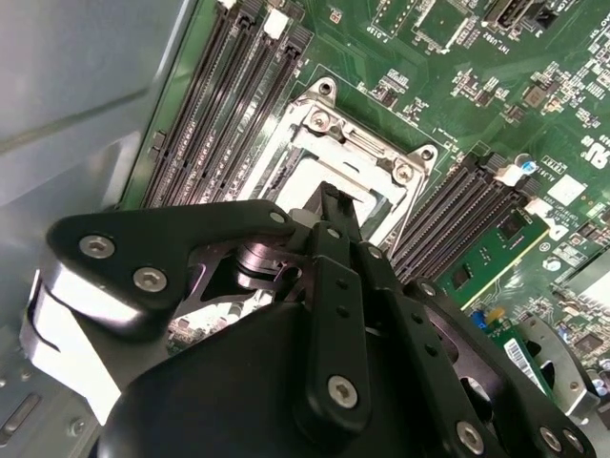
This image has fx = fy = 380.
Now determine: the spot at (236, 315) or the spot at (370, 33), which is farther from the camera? The spot at (236, 315)
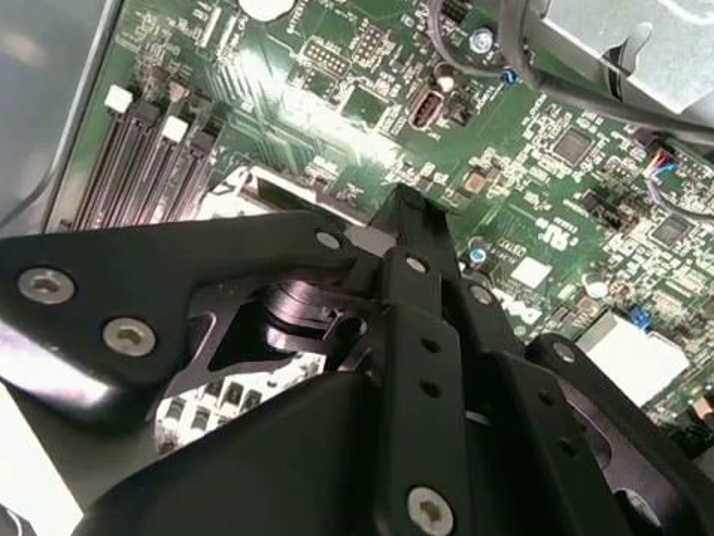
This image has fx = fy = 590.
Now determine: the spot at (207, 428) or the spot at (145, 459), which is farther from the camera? The spot at (207, 428)
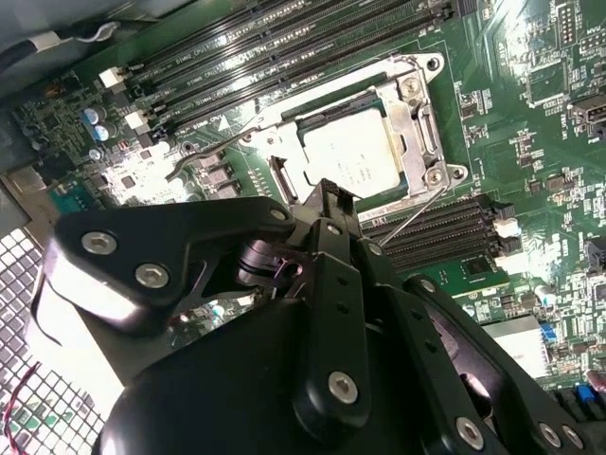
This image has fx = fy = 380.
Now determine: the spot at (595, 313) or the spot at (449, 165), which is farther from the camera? The spot at (595, 313)
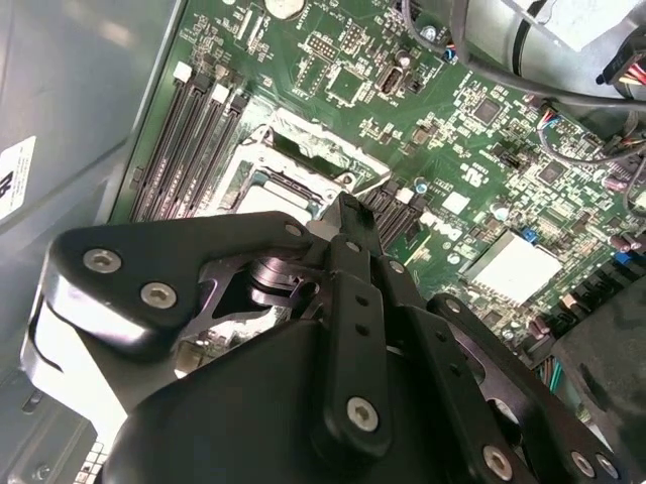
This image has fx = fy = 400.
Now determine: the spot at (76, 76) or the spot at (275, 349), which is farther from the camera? The spot at (76, 76)
